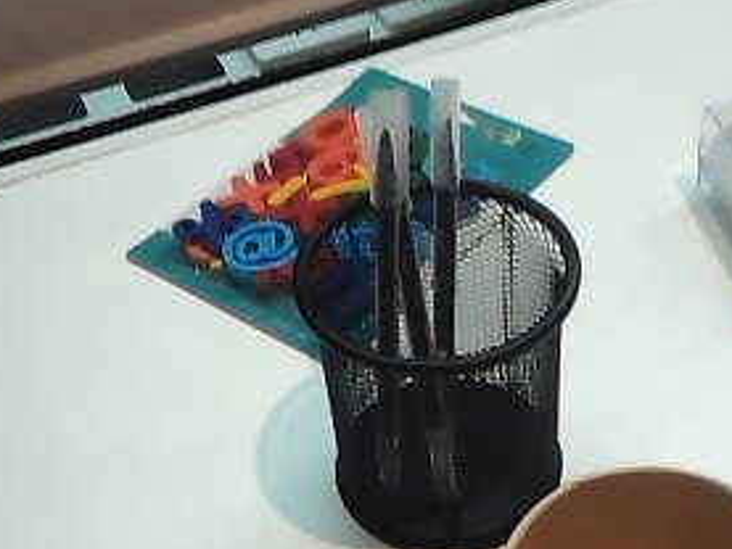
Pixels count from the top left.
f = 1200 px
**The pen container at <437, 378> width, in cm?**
7.6

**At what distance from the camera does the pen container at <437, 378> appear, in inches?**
13.7

